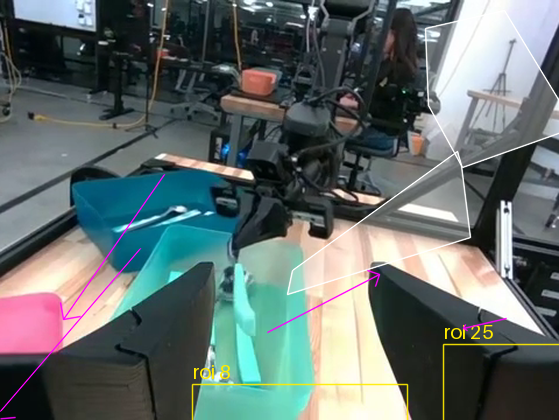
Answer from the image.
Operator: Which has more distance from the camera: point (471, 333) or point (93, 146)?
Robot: Point (93, 146)
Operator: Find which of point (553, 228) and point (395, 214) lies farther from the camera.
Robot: Point (553, 228)
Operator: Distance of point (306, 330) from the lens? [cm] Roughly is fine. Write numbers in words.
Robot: Thirty-six centimetres
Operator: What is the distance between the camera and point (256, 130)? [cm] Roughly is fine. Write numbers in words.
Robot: Two hundred eighty-nine centimetres
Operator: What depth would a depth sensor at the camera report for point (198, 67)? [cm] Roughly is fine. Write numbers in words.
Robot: Three hundred fifty-seven centimetres
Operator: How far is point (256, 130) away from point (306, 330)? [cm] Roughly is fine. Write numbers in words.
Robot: Two hundred sixty-four centimetres
